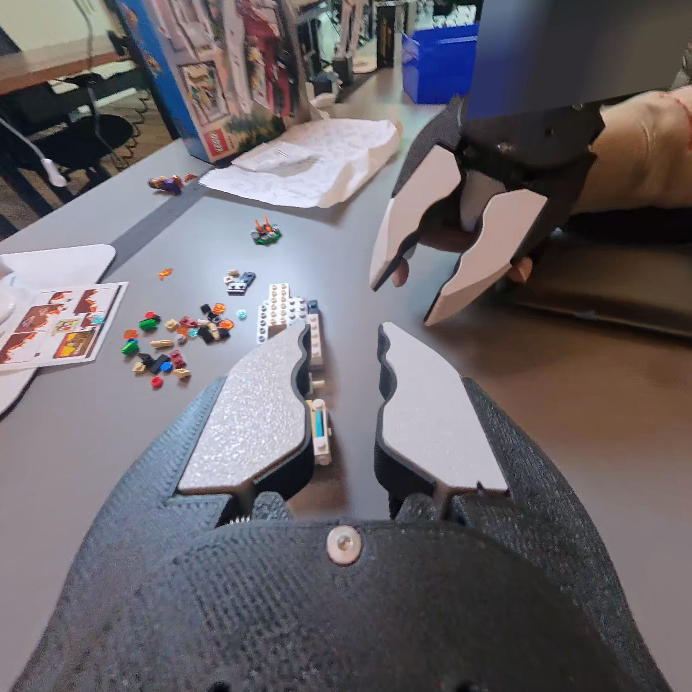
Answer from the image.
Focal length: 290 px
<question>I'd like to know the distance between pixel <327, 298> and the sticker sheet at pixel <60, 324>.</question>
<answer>23.7 cm</answer>
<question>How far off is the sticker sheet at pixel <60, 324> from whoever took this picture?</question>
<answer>25.6 cm</answer>
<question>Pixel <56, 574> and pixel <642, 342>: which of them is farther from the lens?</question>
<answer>pixel <642, 342></answer>
